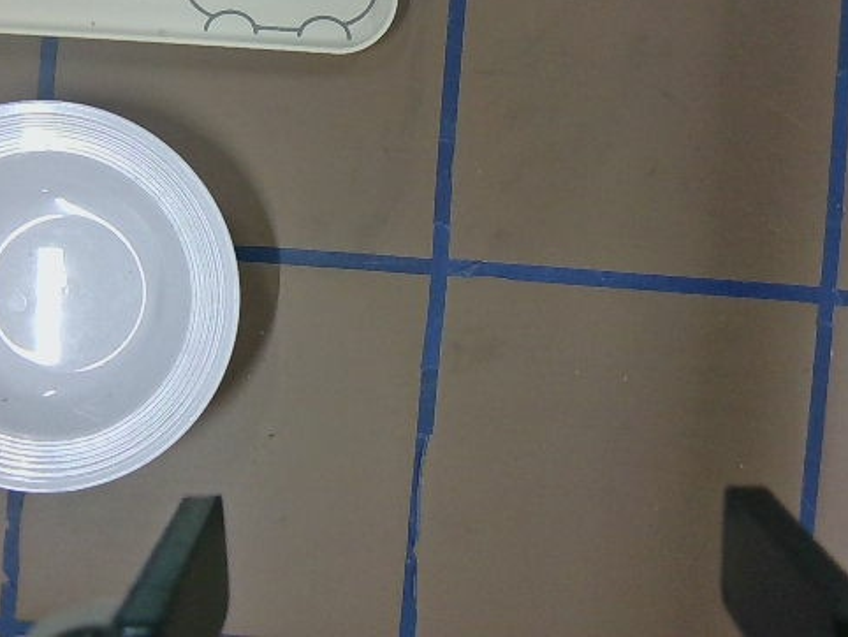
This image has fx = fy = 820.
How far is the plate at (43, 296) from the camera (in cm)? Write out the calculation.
Physical size ≈ 22.1 cm
Endpoints: (43, 102), (43, 491)
Apparent size = 491 − 102 = 389 px
Depth = focal length × physical size / apparent size = 820 × 22.1 / 389 = 46.6 cm
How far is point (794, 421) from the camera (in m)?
0.500
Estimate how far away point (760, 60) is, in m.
0.495
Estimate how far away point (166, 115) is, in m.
0.494
